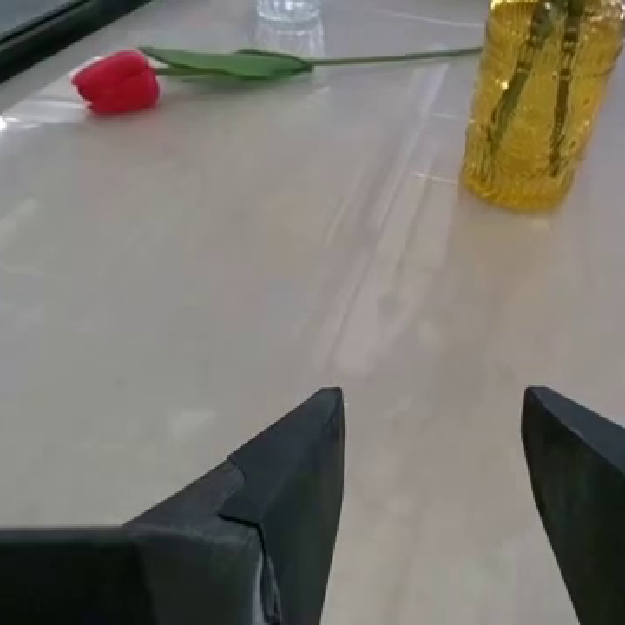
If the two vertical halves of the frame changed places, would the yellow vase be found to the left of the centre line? Yes.
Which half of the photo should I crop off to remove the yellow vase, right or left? Right.
